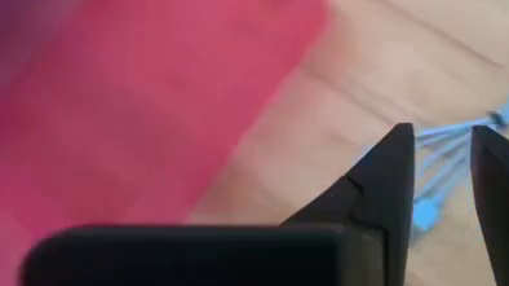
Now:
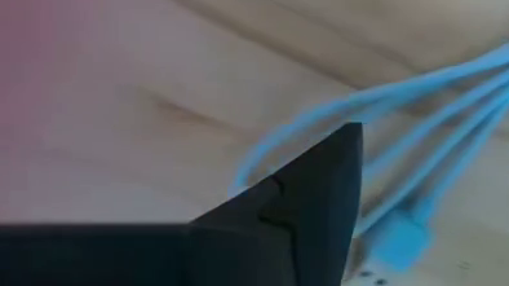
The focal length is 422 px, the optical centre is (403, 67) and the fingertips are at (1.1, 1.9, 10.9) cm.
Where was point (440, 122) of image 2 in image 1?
[442, 154]
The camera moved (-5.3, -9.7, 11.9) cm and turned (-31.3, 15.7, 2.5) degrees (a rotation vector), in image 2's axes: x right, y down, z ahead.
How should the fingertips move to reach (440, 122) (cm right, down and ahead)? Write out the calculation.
In image 1: (442, 154)
Lens distortion: small
Corrected for the turn = (442, 154) rotated by (31.3, -15.7, -2.5) degrees = (320, -85)
Shift in y = -85 - 122 = -207 px
Pixels from centre = -85 - 67 = -152 px
Depth = (focal length * move down - pixels from centre * move ahead) / shift = (422 * (-9.7) - (-152) * 11.9) / (-207) = (-4093.4 - (-1808.8)) / (-207) = -2284.6 / (-207) = 11.0 cm
Right of the camera = (x - centre x) * depth / focal length = (440 - 403) * 11.0 / 422 = 1.0 cm
Down from the camera = (y - centre y) * depth / focal length = (122 - 67) * 11.0 / 422 = 1.4 cm
Offset = (right, down, depth) - fingertips = (1.0, 1.4, 11.0) - (1.1, 1.9, 10.9) = (-0.1, -0.5, 0.1) cm
Between the fingers? yes
